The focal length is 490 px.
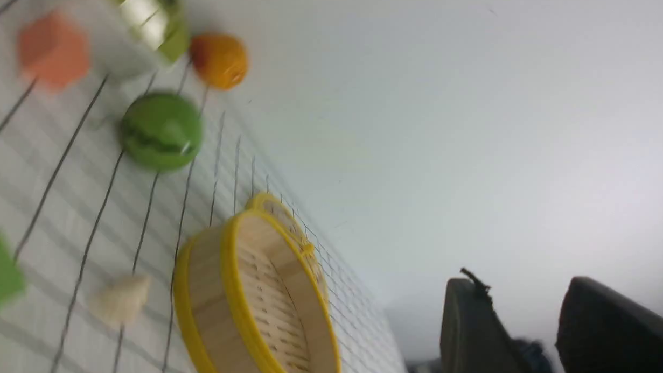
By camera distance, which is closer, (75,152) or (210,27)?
(75,152)

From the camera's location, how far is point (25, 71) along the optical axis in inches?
14.19

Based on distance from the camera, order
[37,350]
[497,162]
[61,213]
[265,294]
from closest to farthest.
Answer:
[37,350], [61,213], [265,294], [497,162]

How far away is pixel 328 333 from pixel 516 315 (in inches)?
32.45

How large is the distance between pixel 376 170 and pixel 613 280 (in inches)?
28.55

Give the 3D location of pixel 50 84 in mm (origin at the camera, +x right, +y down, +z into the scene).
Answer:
(-220, -80, 385)

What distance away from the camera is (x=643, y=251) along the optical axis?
1.122 m

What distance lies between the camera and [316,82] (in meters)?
0.782

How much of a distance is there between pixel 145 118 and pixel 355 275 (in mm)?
706

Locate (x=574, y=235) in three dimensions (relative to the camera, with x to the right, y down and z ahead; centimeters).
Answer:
(53.5, 10.8, 107.2)

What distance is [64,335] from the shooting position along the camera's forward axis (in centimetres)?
32.6

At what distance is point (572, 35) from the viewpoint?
0.752 m

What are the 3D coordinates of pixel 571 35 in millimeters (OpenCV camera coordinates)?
(369, -233, 752)

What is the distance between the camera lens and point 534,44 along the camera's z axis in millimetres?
761

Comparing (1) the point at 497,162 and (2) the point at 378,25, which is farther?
(1) the point at 497,162

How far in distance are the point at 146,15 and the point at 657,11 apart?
72.6cm

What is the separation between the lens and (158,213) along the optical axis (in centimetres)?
48.5

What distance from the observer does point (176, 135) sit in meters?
0.461

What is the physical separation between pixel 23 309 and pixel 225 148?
43.9 cm

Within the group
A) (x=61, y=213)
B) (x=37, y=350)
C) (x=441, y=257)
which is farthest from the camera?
(x=441, y=257)

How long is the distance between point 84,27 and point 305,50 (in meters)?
0.374

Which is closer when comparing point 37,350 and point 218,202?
point 37,350

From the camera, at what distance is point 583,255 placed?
1123 mm
